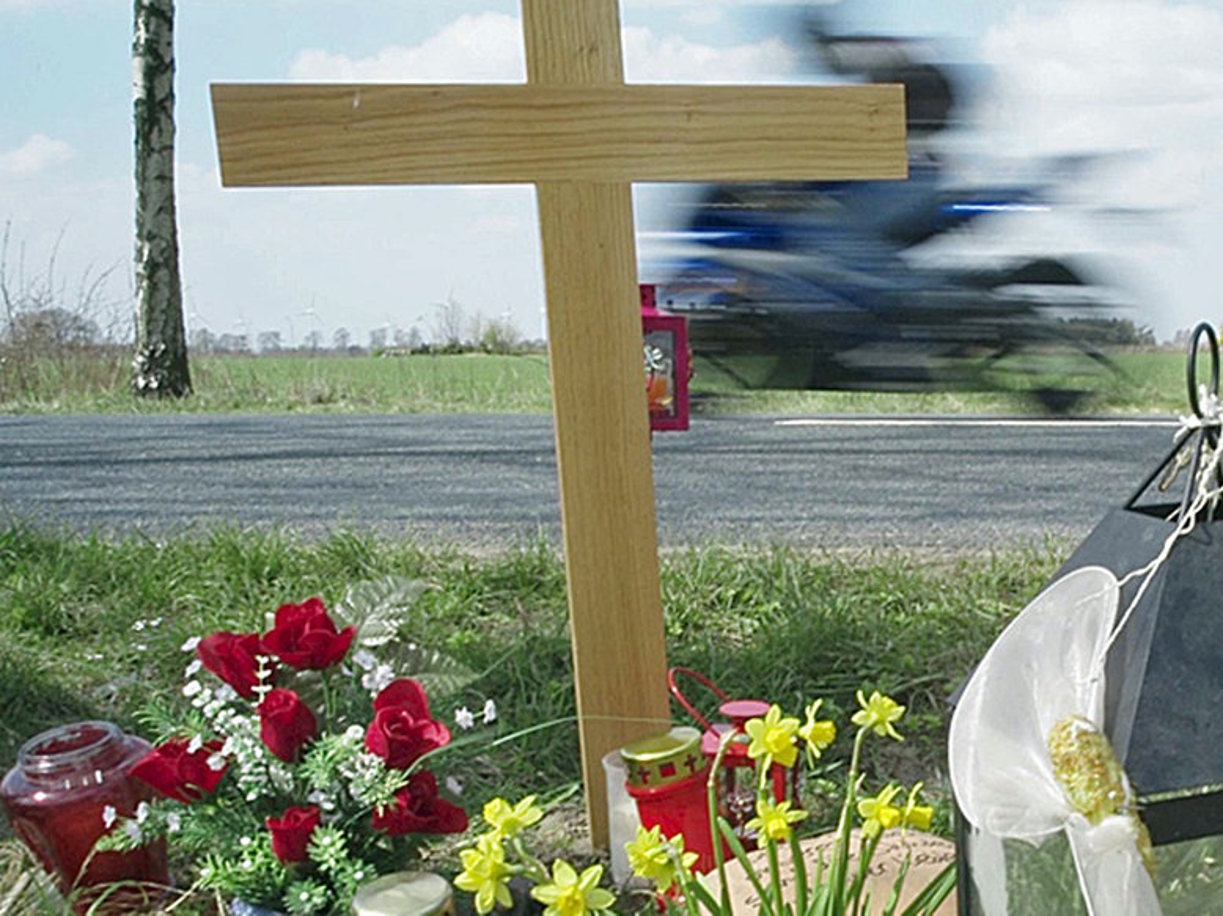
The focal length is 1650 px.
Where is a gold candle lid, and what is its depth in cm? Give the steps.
Pixel: (404, 896)
Endpoints: (349, 901), (453, 893)
Span in pixels = sqrt((453 - 349)**2 + (901 - 893)**2) = 104 px
True span ~ 6.2 cm
Depth = focal length * true span / span in pixels = 1650 * 6.2 / 104 = 98.4 cm
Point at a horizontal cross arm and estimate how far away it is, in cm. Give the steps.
Pixel: (552, 135)
Endpoints: (220, 135), (899, 135)
Span in pixels = 899 - 220 = 679 px
True span ~ 49.1 cm
Depth = focal length * true span / span in pixels = 1650 * 49.1 / 679 = 119.3 cm
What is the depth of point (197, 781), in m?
1.08
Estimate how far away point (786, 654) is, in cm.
149.4
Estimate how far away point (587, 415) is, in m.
1.22
